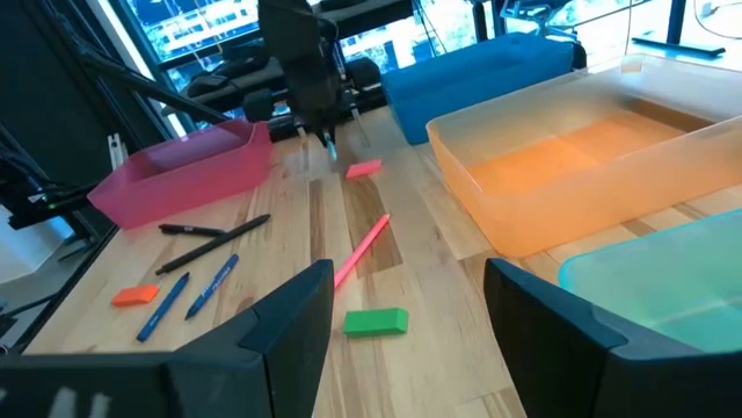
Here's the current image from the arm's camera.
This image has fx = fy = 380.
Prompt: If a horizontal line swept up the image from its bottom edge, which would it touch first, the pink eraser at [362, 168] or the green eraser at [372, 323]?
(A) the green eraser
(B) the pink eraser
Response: A

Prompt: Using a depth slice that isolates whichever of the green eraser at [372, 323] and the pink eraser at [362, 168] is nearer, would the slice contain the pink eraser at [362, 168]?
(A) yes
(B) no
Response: B

